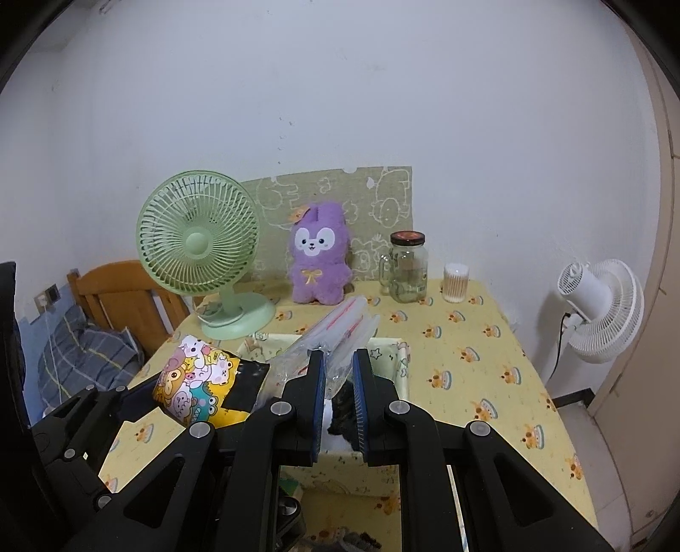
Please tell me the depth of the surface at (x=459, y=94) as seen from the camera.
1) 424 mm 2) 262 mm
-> 1) 424 mm
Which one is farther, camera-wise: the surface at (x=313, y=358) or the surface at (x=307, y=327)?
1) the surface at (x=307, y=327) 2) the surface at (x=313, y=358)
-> 1) the surface at (x=307, y=327)
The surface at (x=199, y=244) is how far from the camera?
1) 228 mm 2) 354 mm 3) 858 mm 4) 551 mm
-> 2) 354 mm
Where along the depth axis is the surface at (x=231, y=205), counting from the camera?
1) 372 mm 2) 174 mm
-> 1) 372 mm
